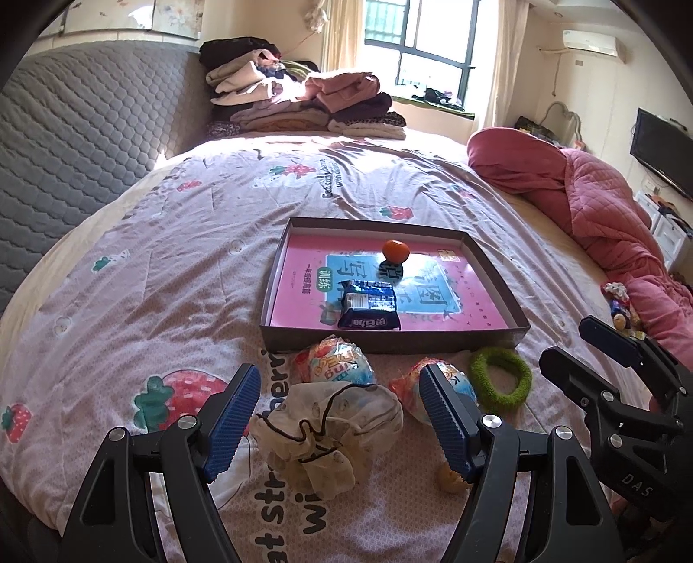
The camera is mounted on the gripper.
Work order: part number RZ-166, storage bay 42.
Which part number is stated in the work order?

RZ-166

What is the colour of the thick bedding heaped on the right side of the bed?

Pink

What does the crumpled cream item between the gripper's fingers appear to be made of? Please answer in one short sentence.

It appears to be made of thin, sheer fabric.

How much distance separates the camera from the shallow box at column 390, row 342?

approximately 9.9 in

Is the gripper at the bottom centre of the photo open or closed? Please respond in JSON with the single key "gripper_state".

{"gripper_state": "open"}

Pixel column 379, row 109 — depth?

approximately 40.5 in

